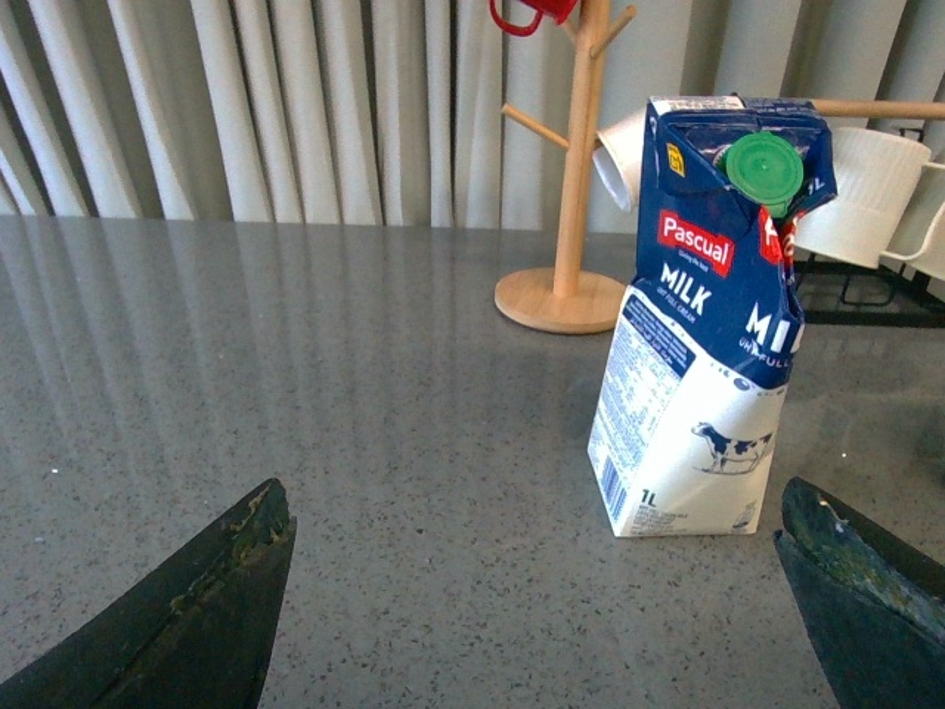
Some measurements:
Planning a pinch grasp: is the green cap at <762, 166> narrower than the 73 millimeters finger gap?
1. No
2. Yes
2
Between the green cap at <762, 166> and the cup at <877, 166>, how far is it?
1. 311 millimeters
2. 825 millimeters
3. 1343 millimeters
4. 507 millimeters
1
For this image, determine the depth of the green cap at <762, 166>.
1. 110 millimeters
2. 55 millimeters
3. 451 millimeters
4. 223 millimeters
4
